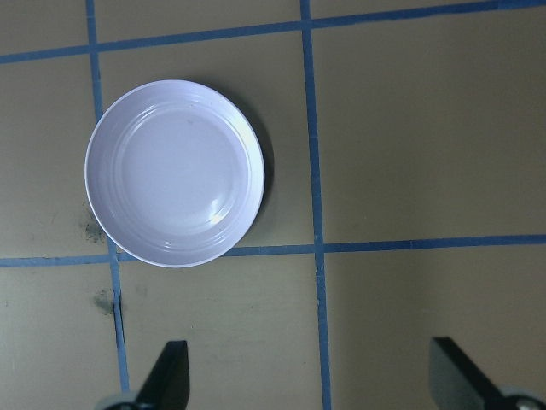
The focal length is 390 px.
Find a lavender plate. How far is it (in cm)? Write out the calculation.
Location: (176, 174)
Endpoints: (174, 79), (174, 267)
Apparent size = 267 − 79 = 188 px
Actual size ≈ 19.9 cm
Depth = focal length × actual size ÷ apparent size = 390 × 19.9 ÷ 188 = 41.3 cm
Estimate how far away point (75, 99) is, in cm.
45.1
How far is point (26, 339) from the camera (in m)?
0.484
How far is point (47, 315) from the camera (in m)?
0.478
